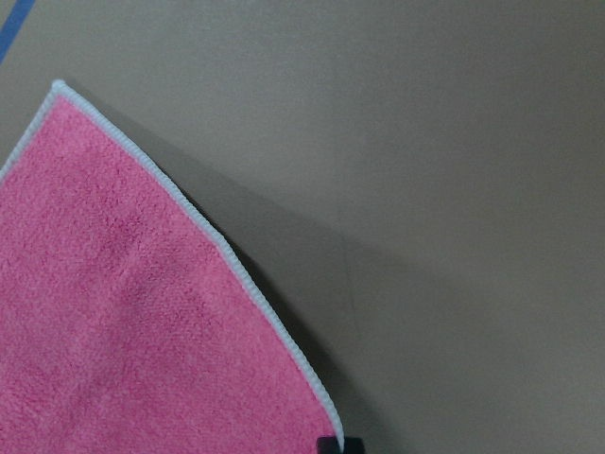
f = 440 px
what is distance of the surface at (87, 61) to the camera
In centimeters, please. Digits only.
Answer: 23.1
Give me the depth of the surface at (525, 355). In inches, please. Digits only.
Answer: 7.6
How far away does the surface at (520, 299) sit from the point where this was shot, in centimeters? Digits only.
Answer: 19.3
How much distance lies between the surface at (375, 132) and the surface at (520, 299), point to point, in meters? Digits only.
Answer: 0.099
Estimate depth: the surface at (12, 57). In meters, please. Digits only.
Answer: 0.240
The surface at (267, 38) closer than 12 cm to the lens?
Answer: no
